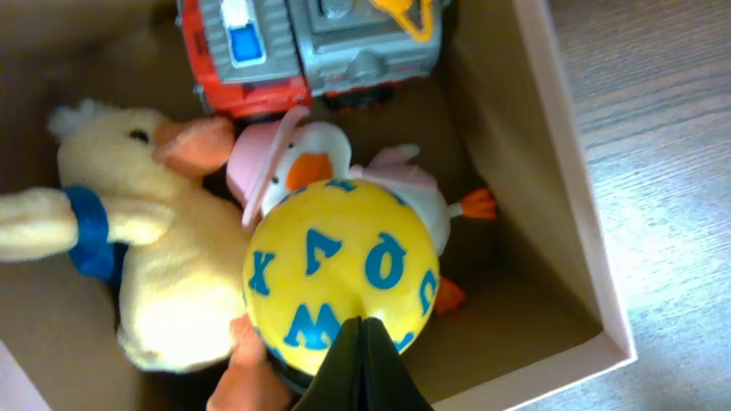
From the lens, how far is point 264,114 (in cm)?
15.8

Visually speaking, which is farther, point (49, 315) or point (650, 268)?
point (650, 268)

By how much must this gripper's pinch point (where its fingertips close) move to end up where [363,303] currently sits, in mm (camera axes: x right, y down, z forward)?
(0, -8, 5)

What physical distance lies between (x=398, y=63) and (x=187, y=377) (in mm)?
181

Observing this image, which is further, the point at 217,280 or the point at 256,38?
the point at 217,280

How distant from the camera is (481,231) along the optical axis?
207 millimetres

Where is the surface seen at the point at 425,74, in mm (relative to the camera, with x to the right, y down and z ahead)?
(24, -53, 150)

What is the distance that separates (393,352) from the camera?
2.87 inches

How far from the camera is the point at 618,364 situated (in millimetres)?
121

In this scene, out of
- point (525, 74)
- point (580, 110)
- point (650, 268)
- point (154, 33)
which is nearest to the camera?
point (525, 74)

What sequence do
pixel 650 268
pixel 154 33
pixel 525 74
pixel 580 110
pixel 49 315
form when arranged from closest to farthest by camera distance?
pixel 525 74 → pixel 49 315 → pixel 154 33 → pixel 580 110 → pixel 650 268

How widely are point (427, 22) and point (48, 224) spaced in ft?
0.457

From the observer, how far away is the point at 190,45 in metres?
0.143

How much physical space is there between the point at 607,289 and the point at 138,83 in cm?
22.1

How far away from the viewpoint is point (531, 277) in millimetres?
177

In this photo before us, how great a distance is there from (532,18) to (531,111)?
0.091 feet

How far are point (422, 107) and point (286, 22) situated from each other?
3.67 inches

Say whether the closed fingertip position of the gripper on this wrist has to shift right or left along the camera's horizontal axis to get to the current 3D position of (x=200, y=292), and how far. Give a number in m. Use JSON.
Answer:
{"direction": "left", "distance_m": 0.062}

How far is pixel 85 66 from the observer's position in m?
0.181

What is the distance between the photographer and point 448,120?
197mm

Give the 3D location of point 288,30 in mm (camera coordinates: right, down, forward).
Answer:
(-26, -58, 122)

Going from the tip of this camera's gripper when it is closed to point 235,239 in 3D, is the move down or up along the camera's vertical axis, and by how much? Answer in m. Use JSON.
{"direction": "up", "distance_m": 0.020}

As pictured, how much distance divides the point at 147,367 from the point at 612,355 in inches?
6.86

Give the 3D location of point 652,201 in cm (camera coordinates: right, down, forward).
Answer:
(17.1, -0.3, 22.0)

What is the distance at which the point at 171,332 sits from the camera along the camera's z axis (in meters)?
0.139

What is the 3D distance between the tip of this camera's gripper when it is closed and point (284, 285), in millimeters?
26
